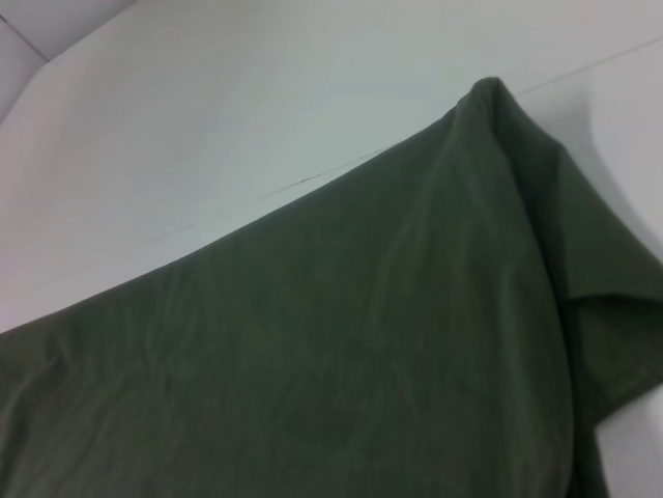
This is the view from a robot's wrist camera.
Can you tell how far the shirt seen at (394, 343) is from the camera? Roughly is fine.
Approx. 29 cm.
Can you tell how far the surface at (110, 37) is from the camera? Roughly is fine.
Approx. 101 cm.
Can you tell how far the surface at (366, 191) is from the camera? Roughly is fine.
Approx. 38 cm.
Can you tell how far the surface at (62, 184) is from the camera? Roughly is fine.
Approx. 72 cm.
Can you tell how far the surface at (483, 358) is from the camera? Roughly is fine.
Approx. 26 cm.
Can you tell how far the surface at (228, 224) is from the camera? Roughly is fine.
Approx. 46 cm.
